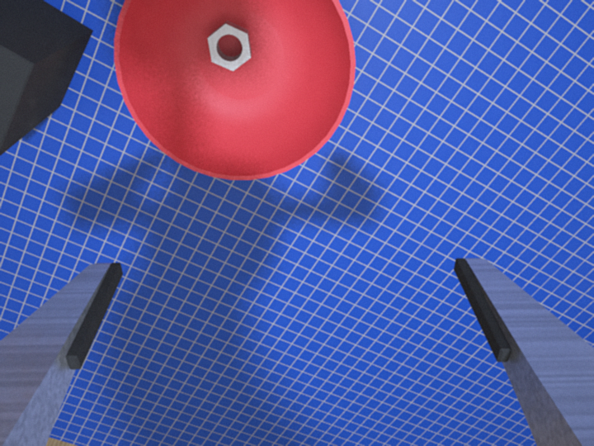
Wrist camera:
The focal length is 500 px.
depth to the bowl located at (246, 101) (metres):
0.357
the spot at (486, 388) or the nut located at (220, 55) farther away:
spot at (486, 388)
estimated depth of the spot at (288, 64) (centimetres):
34.5
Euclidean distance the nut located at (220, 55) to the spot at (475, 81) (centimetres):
18.0
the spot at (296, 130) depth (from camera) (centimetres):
35.0
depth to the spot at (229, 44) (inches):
13.3
